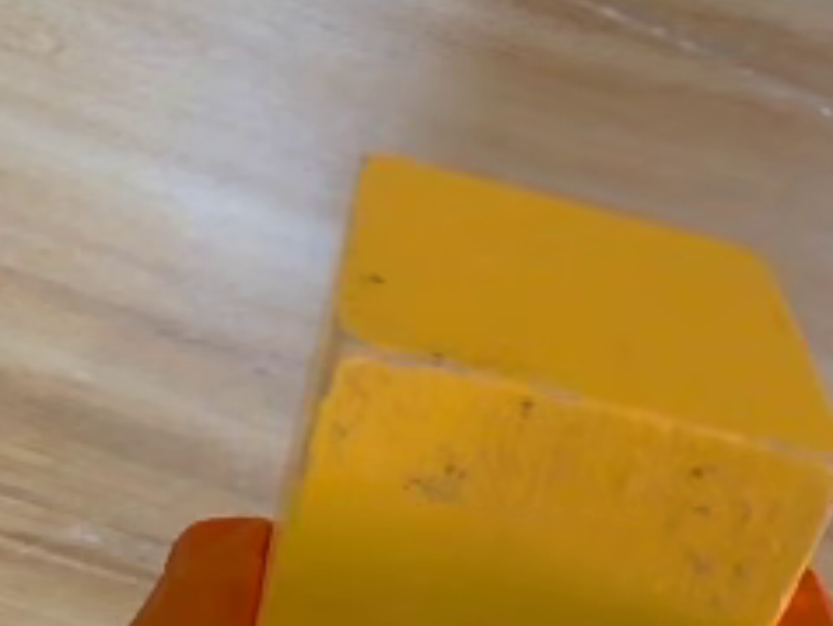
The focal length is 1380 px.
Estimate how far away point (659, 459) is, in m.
0.105
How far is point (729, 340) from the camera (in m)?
0.117
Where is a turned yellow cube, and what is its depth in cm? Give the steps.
Pixel: (568, 470)
Edge pixels: (304, 447), (801, 564)
Span in pixels = √((801 - 304)² + (564 - 447)²) = 511 px
Actual span ≈ 4.1 cm
Distance = focal length · actual span / span in pixels = 1380 · 4.1 / 511 = 11.1 cm
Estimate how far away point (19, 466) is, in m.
0.210
